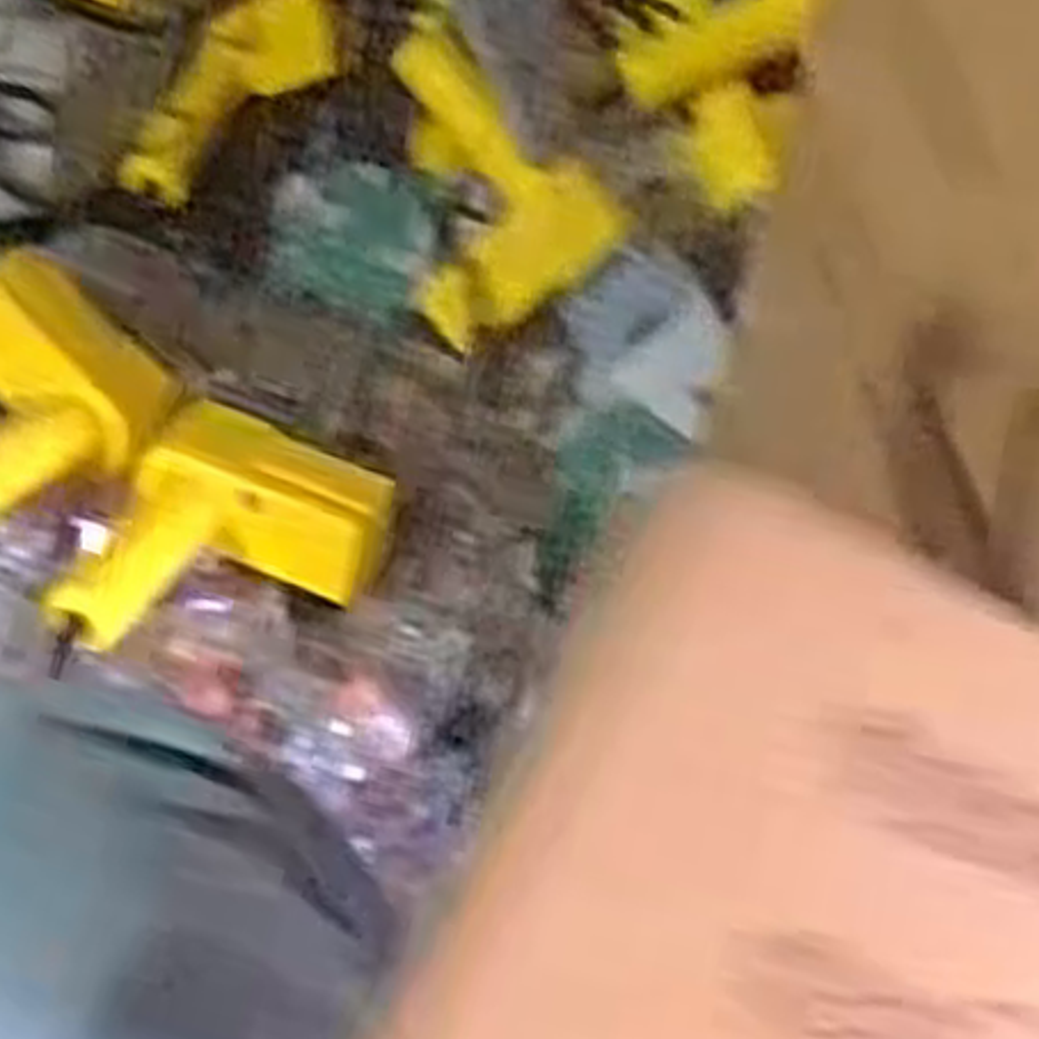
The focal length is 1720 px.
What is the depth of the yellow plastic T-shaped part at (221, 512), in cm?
82.0
